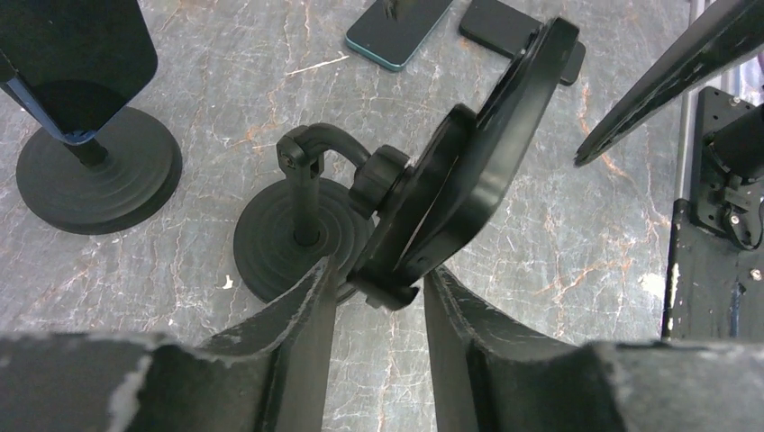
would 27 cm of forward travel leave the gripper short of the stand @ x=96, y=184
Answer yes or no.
no

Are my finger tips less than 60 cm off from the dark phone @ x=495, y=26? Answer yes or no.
yes

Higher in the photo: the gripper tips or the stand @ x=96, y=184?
In the photo, the stand @ x=96, y=184 appears higher than the gripper tips.

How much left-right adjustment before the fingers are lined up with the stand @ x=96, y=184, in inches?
About 8.6 in to the left, I think.

